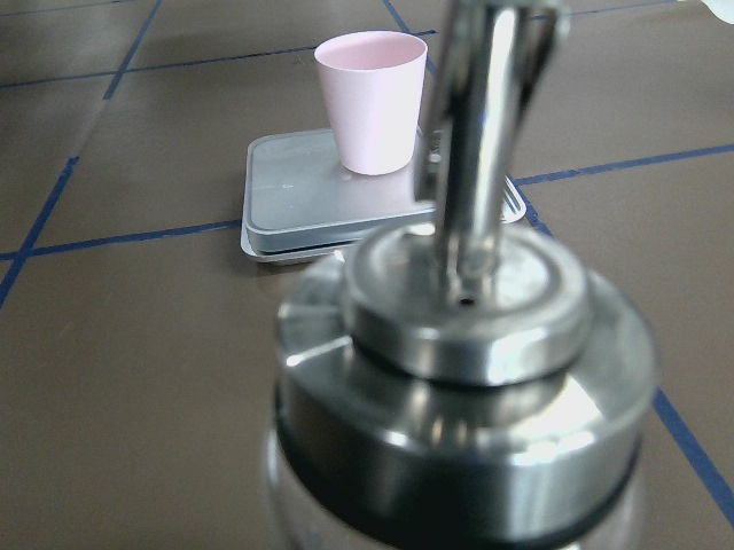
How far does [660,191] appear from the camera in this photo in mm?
419

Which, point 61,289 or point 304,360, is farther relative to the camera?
point 61,289

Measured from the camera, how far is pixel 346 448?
0.145 meters

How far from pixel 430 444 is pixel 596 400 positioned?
7.6 centimetres

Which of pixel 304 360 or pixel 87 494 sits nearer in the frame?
pixel 304 360

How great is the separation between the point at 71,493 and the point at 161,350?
9.4 cm

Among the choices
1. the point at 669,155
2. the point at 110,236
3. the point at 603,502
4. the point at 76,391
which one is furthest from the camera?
the point at 669,155

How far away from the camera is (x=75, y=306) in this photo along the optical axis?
0.370 meters

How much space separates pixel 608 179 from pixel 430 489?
0.375 m

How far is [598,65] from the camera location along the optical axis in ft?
2.015

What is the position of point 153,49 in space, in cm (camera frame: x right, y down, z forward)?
(-31.8, -33.0, 78.2)

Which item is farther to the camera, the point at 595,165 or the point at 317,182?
the point at 595,165

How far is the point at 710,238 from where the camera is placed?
37.3cm

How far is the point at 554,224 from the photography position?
39.8cm

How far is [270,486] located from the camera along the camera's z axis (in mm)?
260

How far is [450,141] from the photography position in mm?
148

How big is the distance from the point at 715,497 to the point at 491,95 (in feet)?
0.717

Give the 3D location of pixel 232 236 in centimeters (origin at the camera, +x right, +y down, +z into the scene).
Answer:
(-10.7, -2.9, 41.7)

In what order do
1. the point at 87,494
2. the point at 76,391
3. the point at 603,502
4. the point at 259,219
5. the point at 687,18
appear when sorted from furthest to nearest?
the point at 687,18
the point at 259,219
the point at 76,391
the point at 87,494
the point at 603,502

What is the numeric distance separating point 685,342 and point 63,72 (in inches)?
31.95

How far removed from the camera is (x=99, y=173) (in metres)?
0.511

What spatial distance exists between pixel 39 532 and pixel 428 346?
0.226 m

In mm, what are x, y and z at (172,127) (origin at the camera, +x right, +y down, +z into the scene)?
(-213, -158, 577)
